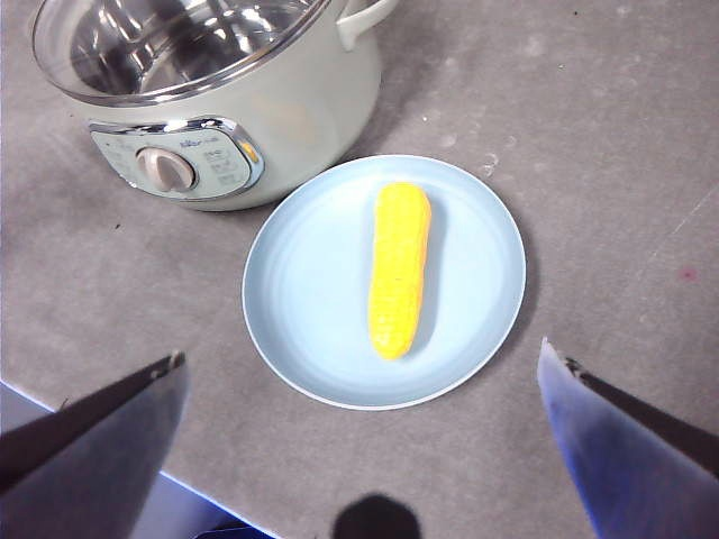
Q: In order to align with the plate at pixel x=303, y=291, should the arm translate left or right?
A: Left
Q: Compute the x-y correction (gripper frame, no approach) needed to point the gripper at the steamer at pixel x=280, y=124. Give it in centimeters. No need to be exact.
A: Left: 6 centimeters and up: 4 centimeters
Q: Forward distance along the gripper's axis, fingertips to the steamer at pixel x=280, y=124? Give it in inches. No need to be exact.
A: 10 inches
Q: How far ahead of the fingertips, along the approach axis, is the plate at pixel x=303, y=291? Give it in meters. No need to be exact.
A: 0.23 meters
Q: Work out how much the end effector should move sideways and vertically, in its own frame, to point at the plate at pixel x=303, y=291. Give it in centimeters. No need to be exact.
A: Left: 5 centimeters and down: 8 centimeters
